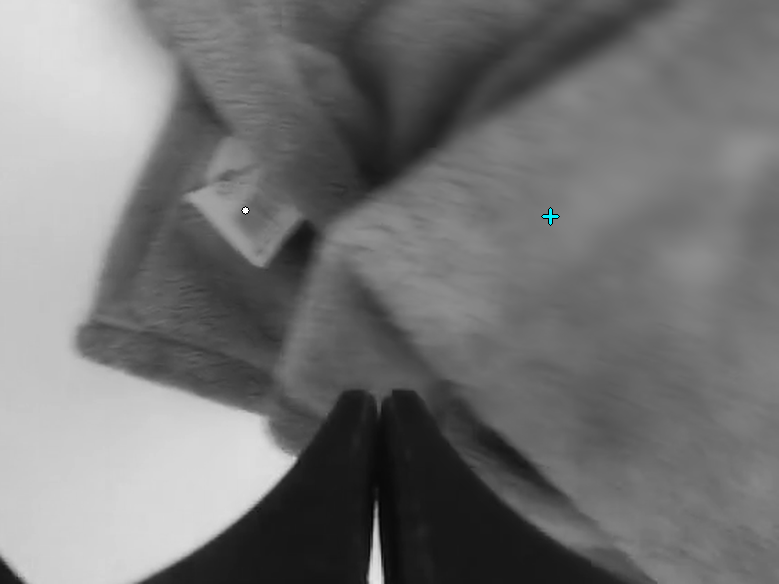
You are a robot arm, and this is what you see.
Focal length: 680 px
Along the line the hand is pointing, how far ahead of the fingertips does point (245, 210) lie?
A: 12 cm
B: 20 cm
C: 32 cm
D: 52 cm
A
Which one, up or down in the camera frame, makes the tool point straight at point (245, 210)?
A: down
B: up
B
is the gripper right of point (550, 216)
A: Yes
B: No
B
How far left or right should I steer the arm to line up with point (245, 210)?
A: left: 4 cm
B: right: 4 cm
A
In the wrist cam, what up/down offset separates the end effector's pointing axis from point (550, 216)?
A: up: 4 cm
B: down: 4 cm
A
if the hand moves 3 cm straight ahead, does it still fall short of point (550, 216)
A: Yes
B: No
B
